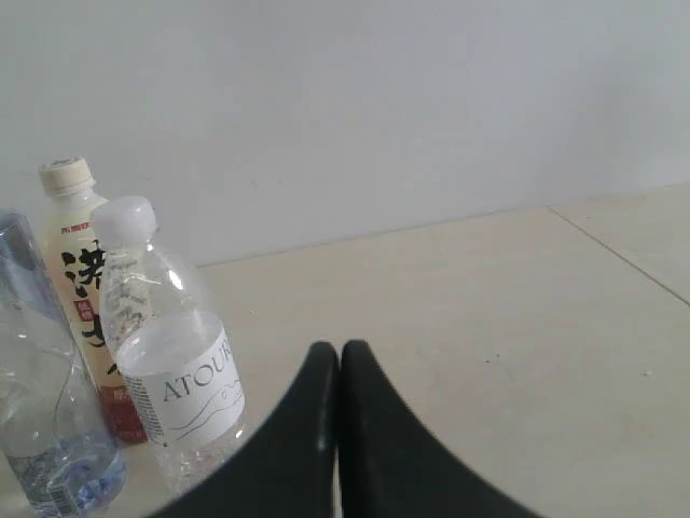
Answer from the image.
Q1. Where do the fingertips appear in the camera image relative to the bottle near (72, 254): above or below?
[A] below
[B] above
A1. [A]

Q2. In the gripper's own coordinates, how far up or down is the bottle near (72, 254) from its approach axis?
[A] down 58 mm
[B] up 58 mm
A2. [A]

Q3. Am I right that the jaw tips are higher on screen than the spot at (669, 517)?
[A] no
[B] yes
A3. [B]

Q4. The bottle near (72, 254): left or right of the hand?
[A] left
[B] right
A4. [A]

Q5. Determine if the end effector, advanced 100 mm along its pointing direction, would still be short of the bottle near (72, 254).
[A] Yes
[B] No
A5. [A]

